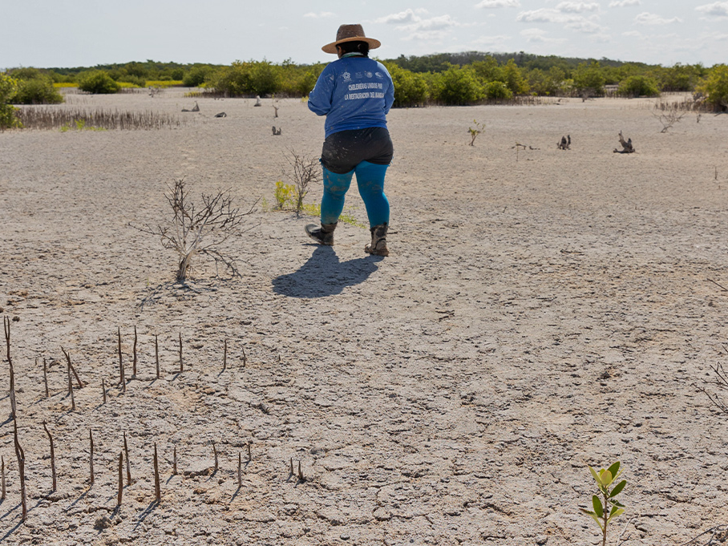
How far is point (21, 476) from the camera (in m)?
2.463
